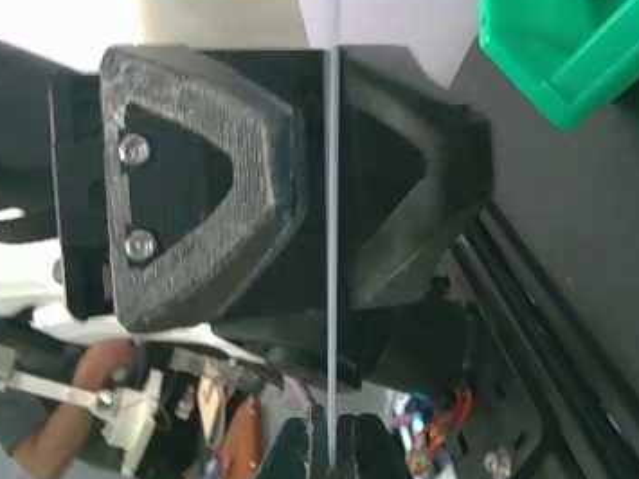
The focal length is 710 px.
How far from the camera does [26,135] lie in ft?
0.75

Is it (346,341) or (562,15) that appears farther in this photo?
(562,15)

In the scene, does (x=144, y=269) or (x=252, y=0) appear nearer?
(x=144, y=269)

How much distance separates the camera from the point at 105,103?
0.505ft

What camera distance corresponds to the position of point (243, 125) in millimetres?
113

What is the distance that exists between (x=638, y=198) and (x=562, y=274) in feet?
0.20

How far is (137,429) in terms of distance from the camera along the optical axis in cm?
136.4

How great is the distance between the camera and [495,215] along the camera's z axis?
475 mm

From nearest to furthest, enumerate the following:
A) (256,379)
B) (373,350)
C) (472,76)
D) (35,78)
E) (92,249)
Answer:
(92,249) → (35,78) → (373,350) → (472,76) → (256,379)

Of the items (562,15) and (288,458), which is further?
(562,15)

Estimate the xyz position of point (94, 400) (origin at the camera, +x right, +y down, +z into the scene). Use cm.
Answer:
(-42.6, 30.3, 133.8)

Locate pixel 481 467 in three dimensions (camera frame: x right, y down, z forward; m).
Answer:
(0.086, 0.121, 0.380)

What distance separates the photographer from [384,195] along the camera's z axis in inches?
6.69

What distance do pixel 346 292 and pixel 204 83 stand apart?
74 millimetres

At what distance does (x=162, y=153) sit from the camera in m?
0.15

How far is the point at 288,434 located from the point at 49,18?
0.61 m

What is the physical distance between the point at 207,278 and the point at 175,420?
133.4cm

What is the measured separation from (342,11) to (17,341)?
0.40m

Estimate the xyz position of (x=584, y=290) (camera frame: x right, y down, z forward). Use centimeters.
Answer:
(13.7, 2.6, 36.7)

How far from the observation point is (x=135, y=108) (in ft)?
0.49

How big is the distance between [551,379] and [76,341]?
364mm

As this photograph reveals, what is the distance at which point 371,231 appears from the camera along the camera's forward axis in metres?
0.17

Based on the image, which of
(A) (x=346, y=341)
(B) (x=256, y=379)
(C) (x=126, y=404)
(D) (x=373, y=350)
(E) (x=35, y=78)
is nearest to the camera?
(E) (x=35, y=78)
